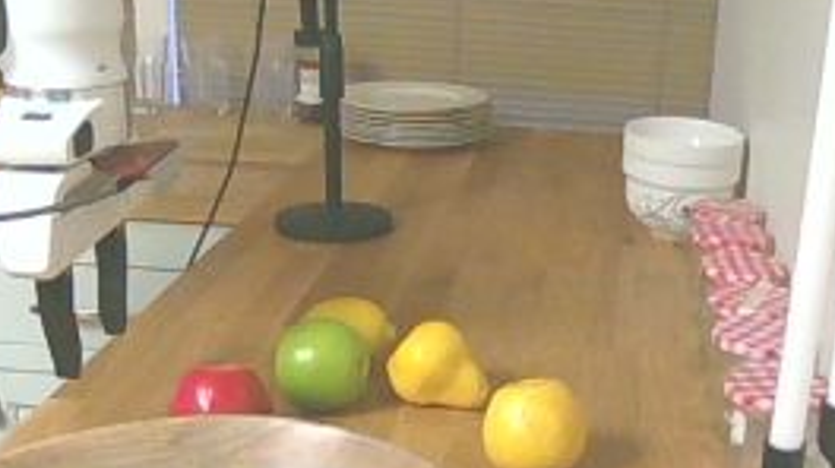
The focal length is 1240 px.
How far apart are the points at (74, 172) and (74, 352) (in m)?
0.14
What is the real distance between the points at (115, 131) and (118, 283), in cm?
15.5
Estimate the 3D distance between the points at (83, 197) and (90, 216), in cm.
1.8
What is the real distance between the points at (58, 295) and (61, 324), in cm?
2.5
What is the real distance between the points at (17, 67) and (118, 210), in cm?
14.6
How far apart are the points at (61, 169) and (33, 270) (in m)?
0.07
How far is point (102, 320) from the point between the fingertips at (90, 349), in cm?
4.1
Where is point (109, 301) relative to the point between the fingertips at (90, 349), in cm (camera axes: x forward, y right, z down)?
2.9, 0.5, -3.7
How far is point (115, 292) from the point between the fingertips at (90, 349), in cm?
5.3
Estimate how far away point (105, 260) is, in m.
1.00
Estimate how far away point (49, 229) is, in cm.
84.9
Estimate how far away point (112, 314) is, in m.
1.02
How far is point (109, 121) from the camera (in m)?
0.90
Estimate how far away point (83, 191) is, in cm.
91.7
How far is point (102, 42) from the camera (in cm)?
88.3
